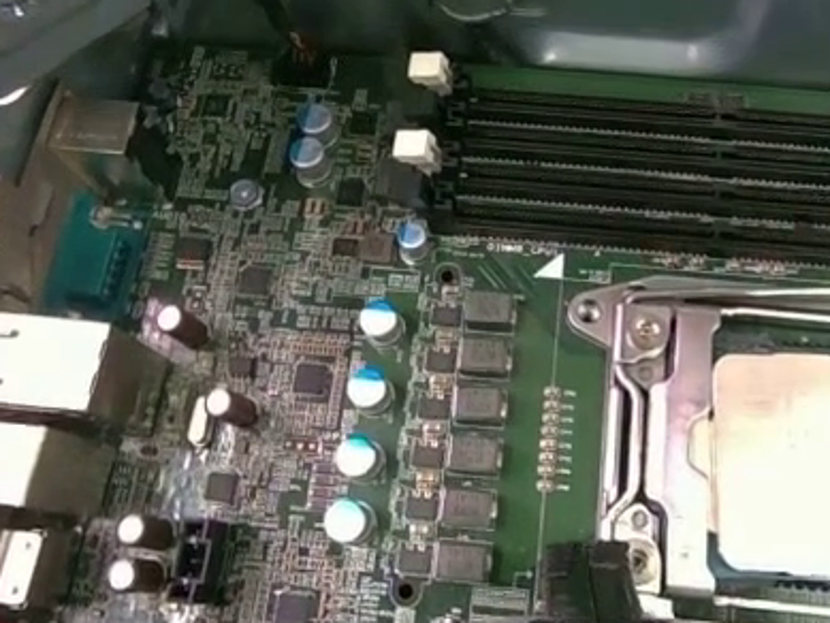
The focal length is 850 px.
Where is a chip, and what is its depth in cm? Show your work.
Pixel: (464, 562)
Edges: (437, 558), (490, 565)
Apparent size = √((490 − 437)² + (565 − 558)²) = 53 px
True size ≈ 1.0 cm
Distance from the camera = focal length × true size / apparent size = 850 × 1.0 / 53 = 16.0 cm
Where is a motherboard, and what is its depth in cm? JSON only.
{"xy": [336, 333], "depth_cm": 18.6}
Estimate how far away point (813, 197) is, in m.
0.20
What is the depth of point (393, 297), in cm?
18.9
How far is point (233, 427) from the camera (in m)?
0.18
